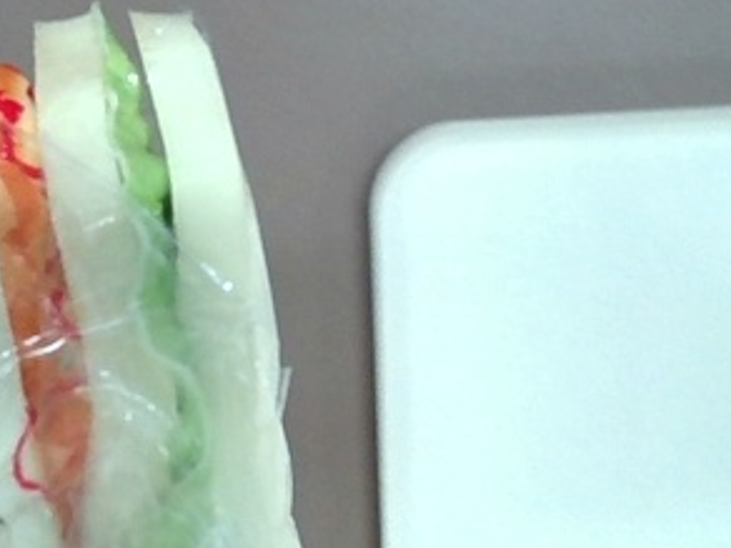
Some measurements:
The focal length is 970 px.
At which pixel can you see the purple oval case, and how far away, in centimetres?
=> no purple oval case in this image
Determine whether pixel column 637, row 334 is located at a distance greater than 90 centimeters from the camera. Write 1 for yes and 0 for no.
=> 0
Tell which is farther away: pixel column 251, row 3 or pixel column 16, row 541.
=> pixel column 251, row 3
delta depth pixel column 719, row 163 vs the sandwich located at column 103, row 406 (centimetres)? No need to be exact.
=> 28 centimeters
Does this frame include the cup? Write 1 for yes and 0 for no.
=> 0
